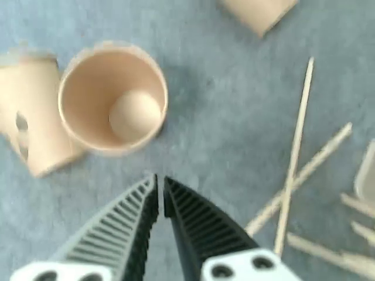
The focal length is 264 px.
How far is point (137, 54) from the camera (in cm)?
19.8
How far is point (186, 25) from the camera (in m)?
0.266
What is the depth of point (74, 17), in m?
0.265
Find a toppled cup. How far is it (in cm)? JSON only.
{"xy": [29, 123], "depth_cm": 20.4}
